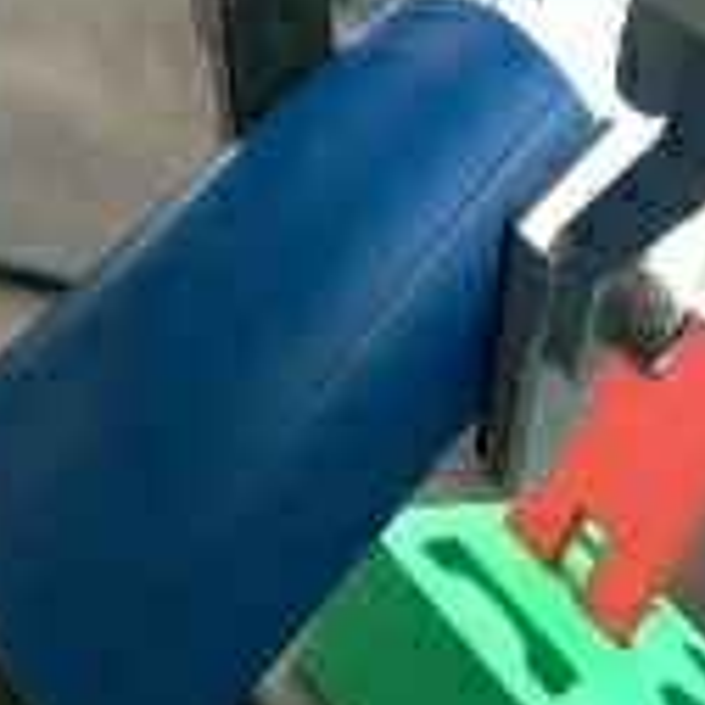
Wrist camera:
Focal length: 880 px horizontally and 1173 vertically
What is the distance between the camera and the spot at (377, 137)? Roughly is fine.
approximately 5 inches
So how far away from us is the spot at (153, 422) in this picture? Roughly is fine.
approximately 4 inches
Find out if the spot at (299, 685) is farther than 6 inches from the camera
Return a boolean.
true
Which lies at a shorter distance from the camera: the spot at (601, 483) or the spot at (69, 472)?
the spot at (69, 472)
